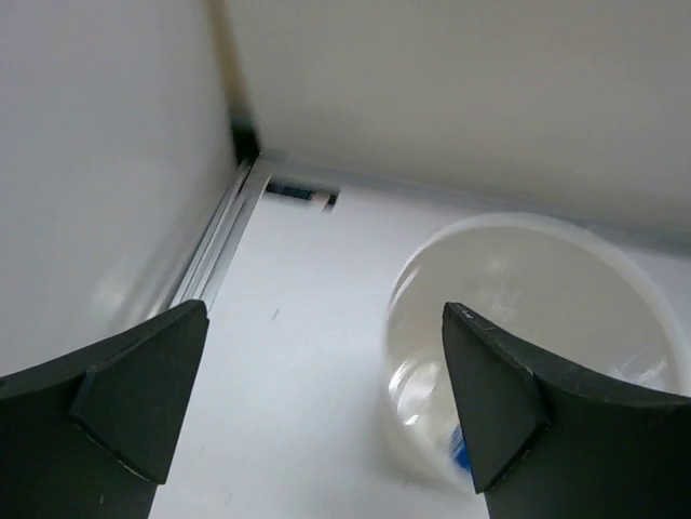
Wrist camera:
Can you tell if the bin at [561, 292] is more than 160 millimetres away from the camera?
A: Yes B: No
Answer: A
Measure how far pixel [283, 84] and the bin at [561, 292] are from each other.
A: 3892 millimetres B: 425 millimetres C: 890 millimetres D: 1861 millimetres
Answer: B
Depth to the metal rail at [211, 260], please.
A: 610 millimetres B: 161 millimetres C: 313 millimetres D: 1185 millimetres
Answer: A
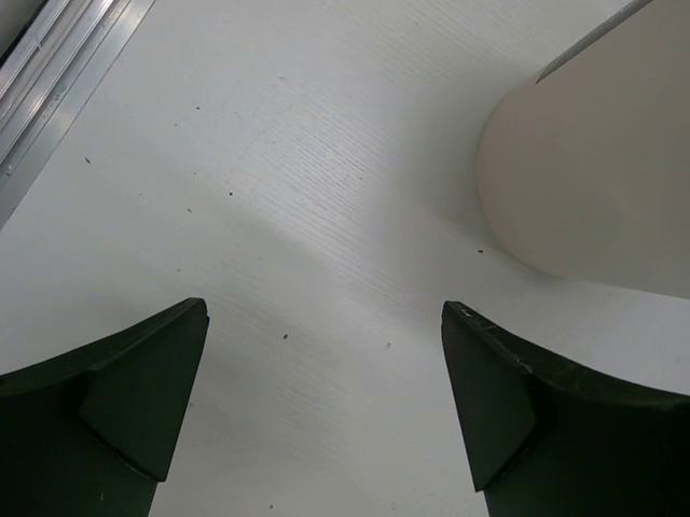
Can you tell if pixel [355, 96] is more than 190 millimetres away from the camera?
A: No B: Yes
Answer: B
Measure how far pixel [411, 29] and the aluminium rail at [43, 65] are from each other.
A: 421 millimetres B: 258 millimetres C: 1117 millimetres D: 685 millimetres
Answer: B
Depth to pixel [175, 225], please.
A: 546 millimetres B: 278 millimetres C: 1071 millimetres
Answer: B
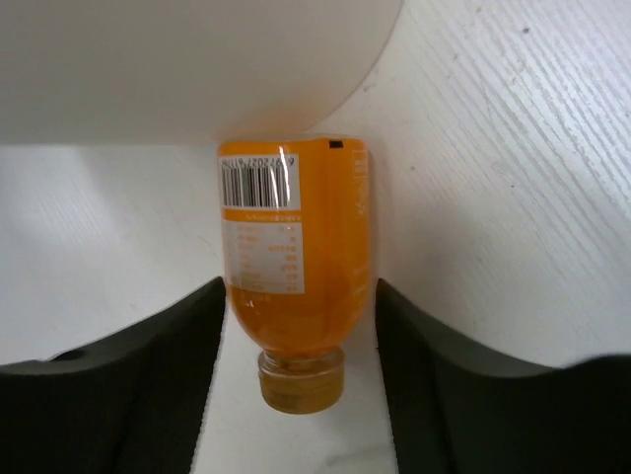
Can you tell if the orange bottle at [297, 247] is more than 90 millimetres away from the camera?
A: No B: Yes
Answer: B
Measure how far the orange bottle at [297, 247] and the tabletop at [514, 147] are from each other.
A: 200 millimetres B: 775 millimetres C: 102 millimetres D: 394 millimetres
Answer: C
Depth to the tabletop at [514, 147], please.
A: 159 millimetres B: 317 millimetres
Answer: A
